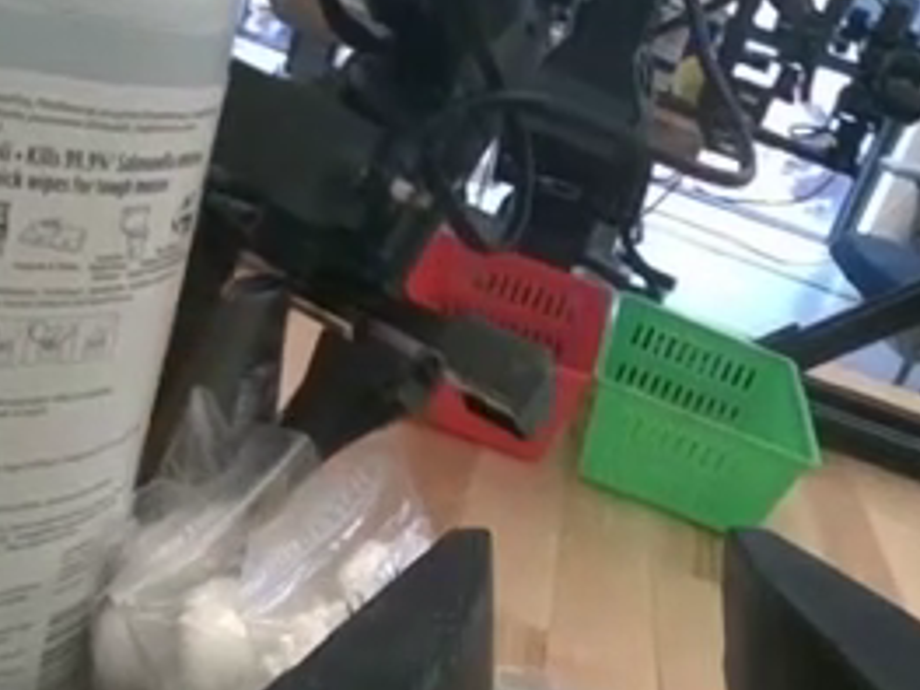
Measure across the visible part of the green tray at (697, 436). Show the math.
Physical size ≈ 10.8 cm
Edges: (596, 382), (814, 467)
Apparent size = √((814 - 596)² + (467 - 382)²) = 234 px
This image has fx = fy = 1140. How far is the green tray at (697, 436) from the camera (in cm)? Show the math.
Distance from the camera = focal length · physical size / apparent size = 1140 · 10.8 / 234 = 52.6 cm
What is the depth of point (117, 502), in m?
0.28
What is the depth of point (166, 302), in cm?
26.0
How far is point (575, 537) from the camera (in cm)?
51.0
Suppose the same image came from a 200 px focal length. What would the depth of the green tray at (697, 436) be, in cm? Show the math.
Distance from the camera = focal length · physical size / apparent size = 200 · 10.8 / 234 = 9.2 cm
